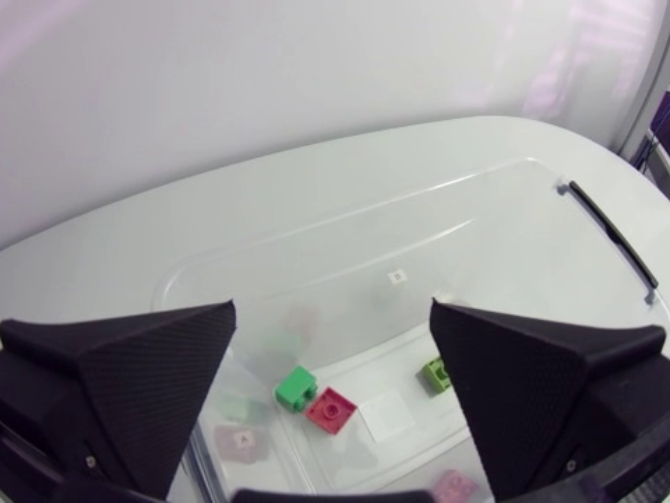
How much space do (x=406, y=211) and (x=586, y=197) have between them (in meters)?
0.142

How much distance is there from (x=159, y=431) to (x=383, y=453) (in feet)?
0.779

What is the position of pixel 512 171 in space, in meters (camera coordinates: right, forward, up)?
(0.134, 0.206, 0.058)

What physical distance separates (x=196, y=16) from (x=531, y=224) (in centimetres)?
42.9

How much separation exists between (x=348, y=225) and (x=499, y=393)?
0.391ft

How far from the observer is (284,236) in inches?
6.23

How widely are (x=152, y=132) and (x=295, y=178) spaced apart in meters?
0.223

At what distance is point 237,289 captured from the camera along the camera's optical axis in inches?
6.69

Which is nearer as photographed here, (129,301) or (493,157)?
(129,301)

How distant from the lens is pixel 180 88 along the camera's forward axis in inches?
13.60

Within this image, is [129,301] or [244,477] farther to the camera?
[129,301]

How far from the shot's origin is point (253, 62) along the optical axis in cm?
36.0

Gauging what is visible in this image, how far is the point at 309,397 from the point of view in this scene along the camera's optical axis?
0.851 feet

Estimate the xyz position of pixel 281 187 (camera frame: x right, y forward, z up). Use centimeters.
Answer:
(-7.5, 43.1, 8.8)

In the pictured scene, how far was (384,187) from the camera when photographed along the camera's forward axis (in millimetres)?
434

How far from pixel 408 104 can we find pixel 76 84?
537 mm

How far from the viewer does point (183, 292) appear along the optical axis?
14.4cm

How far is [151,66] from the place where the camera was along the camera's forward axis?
0.990 ft

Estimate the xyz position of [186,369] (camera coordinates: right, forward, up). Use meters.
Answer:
(-0.042, 0.080, -0.035)

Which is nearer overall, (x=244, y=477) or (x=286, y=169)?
(x=244, y=477)

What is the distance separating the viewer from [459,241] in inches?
9.33

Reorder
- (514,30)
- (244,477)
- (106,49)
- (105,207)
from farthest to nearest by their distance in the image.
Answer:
(514,30), (105,207), (106,49), (244,477)

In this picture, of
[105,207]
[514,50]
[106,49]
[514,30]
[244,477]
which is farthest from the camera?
[514,50]
